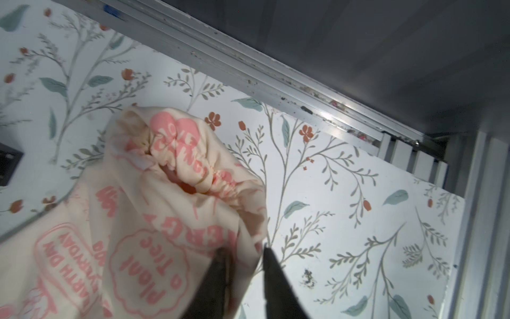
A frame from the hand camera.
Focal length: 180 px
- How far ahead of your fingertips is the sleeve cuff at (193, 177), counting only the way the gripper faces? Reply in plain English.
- The axial distance from the jaws to the sleeve cuff at (193, 177) is 4.8 centimeters.
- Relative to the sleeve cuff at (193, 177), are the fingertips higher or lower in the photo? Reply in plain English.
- The fingertips are lower in the photo.
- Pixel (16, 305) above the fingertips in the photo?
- No.
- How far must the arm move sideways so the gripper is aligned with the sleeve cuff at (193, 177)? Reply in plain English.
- Seen from the wrist camera, the sleeve cuff at (193, 177) is offset from the fingertips by 4.1 centimeters to the left.
